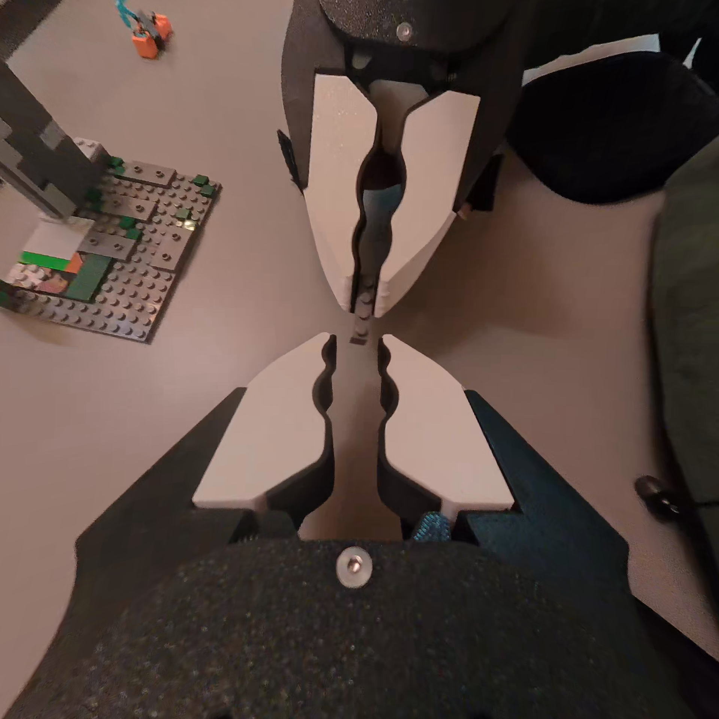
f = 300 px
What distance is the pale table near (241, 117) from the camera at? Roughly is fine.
approximately 25 centimetres
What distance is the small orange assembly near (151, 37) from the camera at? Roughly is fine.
approximately 26 centimetres
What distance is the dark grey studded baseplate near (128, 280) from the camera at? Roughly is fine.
approximately 19 centimetres
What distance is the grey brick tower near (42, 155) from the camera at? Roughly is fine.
approximately 18 centimetres
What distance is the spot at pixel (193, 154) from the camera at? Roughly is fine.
approximately 23 centimetres
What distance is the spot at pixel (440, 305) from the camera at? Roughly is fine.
approximately 20 centimetres
